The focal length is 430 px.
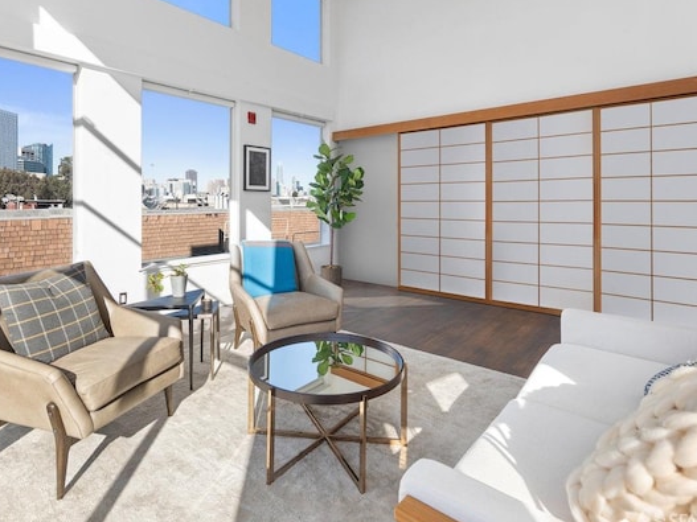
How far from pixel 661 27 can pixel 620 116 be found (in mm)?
791

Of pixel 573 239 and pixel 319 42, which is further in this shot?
pixel 319 42

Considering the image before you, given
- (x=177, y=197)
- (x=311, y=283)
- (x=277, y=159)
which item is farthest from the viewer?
(x=277, y=159)

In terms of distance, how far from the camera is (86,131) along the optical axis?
3.66 m

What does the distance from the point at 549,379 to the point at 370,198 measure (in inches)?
191

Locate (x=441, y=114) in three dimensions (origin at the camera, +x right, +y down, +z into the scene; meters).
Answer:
(1.13, -1.80, 5.35)

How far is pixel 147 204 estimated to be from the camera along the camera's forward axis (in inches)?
168

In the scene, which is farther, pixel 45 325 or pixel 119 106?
pixel 119 106

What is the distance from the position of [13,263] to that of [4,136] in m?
1.01

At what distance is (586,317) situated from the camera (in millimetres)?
2277

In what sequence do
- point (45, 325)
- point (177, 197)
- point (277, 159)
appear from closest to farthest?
point (45, 325) → point (177, 197) → point (277, 159)

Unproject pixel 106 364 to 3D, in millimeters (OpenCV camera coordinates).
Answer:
(-1114, 474, 1942)

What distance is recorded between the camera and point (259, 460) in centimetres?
194

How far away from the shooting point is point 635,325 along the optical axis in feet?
7.08

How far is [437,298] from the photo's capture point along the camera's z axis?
18.0ft

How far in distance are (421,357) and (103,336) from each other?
215 cm

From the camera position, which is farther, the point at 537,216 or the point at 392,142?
the point at 392,142

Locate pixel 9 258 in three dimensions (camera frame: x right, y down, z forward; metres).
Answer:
(-2.73, -0.02, 3.35)

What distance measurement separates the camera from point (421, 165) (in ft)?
18.9

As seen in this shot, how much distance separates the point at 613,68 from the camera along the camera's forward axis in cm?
426

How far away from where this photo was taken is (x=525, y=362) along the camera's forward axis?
3265mm

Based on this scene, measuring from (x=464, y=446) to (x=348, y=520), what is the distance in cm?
75

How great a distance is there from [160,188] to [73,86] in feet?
3.82
